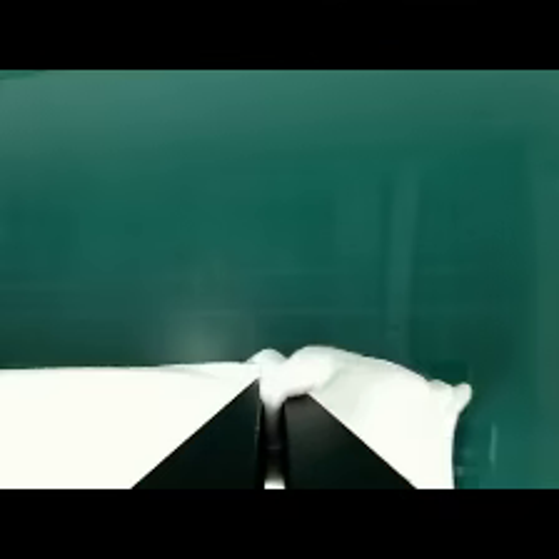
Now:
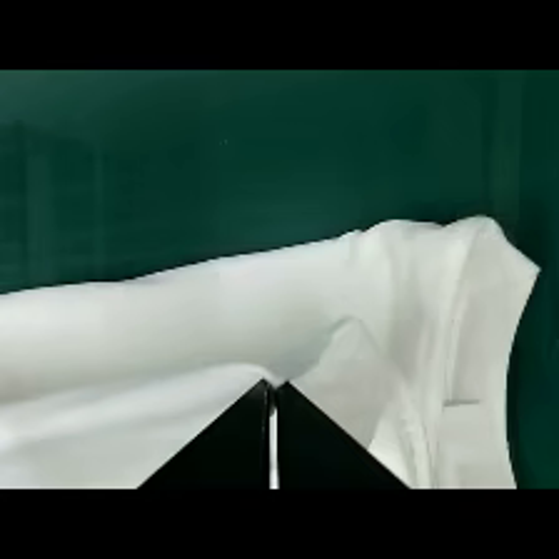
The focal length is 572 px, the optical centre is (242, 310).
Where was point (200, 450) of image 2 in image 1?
on the gripper
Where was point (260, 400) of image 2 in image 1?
on the gripper
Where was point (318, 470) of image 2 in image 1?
on the gripper
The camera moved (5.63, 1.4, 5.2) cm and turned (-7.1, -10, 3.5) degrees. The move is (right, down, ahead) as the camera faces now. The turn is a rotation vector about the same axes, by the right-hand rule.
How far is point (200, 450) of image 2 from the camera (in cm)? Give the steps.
In image 1: it moves with the camera, so can't triangulate
Estimated depth: about 12.0 cm
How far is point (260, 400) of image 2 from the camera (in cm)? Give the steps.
In image 1: it moves with the camera, so can't triangulate
Estimated depth: about 15.0 cm
